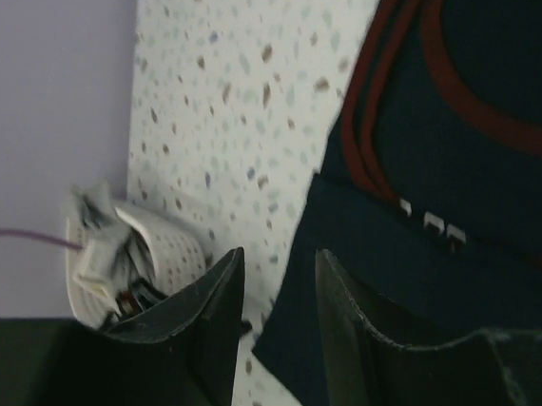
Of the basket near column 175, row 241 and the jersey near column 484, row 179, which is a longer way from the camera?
the basket
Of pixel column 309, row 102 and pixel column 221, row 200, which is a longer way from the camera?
pixel column 221, row 200
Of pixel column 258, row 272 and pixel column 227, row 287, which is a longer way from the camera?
pixel column 258, row 272
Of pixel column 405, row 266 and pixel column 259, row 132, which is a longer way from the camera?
pixel column 259, row 132
